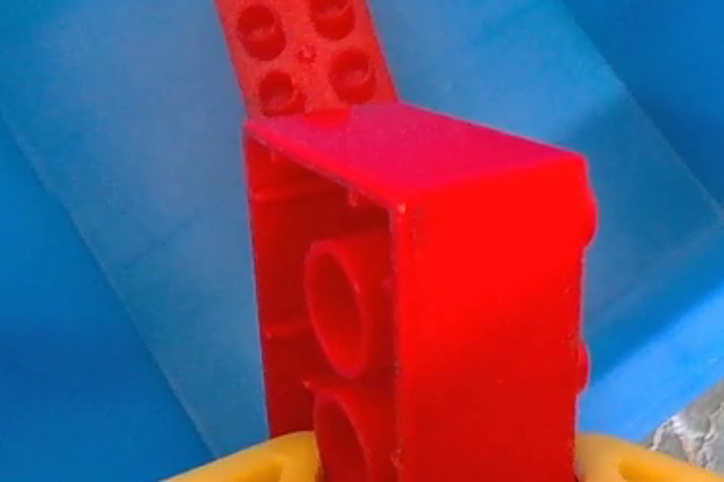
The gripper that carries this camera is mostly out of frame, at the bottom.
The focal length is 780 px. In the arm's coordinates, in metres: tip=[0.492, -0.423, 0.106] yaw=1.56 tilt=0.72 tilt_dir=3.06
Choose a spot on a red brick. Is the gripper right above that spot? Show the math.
Red brick: at (420, 301)
Where the gripper would land: (448, 471)
Error right in the image ≈ -0.004 m
Error up in the image ≈ 0.016 m
Image right, in the arm's axes = (cos(yaw), sin(yaw)) = (cos(1.56), sin(1.56)) = (0.011, 1.000)
Image up, in the arm's axes = (-sin(yaw), cos(yaw)) = (-1.000, 0.011)
Move = error right × image right + error up × image up = -0.004 × (0.011, 1.000) + 0.016 × (-1.000, 0.011) = (-0.016, -0.004) m
Target = tip + move = (0.492, -0.423) + (-0.016, -0.004) = (0.476, -0.427) m
Distance to move = √((-0.016)² + (-0.004)²) = 0.016 m
Lined up (within 0.02 m)? 0.016 < 0.02, so yes
